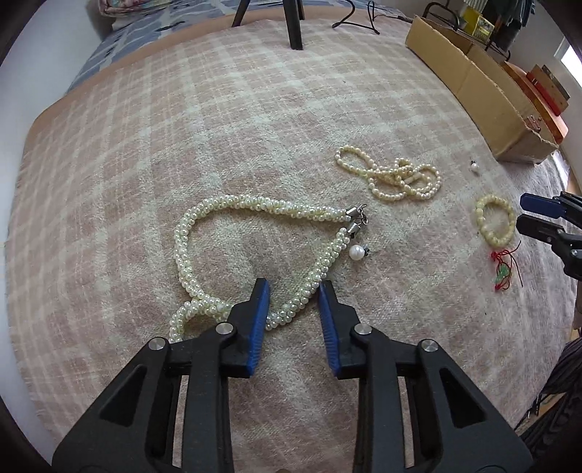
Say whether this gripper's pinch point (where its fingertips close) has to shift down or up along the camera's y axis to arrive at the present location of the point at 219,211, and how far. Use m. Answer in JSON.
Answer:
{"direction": "up", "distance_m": 0.046}

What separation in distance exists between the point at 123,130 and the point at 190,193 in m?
0.121

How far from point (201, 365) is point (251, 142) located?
0.460 feet

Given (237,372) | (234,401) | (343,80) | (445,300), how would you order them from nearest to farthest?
(237,372) → (234,401) → (445,300) → (343,80)

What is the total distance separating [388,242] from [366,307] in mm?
42

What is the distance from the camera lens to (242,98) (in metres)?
0.167

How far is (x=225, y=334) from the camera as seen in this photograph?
7.3 cm

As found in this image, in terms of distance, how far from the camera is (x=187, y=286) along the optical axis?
0.112 metres

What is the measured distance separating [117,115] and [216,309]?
228 millimetres

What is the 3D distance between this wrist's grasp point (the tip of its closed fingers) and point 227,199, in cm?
6.6

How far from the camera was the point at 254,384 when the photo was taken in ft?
0.330

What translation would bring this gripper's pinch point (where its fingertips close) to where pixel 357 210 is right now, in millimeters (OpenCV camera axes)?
(40, -46, 3)

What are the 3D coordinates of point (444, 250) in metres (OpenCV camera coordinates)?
(0.106, 0.015, 0.129)

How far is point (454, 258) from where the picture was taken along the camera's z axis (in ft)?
0.417

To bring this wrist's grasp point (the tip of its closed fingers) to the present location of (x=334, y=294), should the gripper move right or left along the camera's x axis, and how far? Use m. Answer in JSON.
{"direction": "right", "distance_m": 0.021}

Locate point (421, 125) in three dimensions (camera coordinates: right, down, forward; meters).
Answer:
(0.120, -0.097, 0.167)

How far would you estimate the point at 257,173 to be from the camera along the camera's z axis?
0.142 meters

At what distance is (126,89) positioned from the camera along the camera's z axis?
0.179 metres

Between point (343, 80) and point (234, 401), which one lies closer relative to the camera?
point (234, 401)

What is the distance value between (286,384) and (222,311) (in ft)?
0.177

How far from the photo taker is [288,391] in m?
0.100

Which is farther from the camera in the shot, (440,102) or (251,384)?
(440,102)

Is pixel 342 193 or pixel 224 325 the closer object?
pixel 224 325

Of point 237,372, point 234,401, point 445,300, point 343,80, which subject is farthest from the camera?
point 343,80

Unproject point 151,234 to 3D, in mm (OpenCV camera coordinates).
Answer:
(-91, 3, 124)

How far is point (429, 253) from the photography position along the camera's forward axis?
0.128 metres

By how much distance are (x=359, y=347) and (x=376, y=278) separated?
0.196 ft
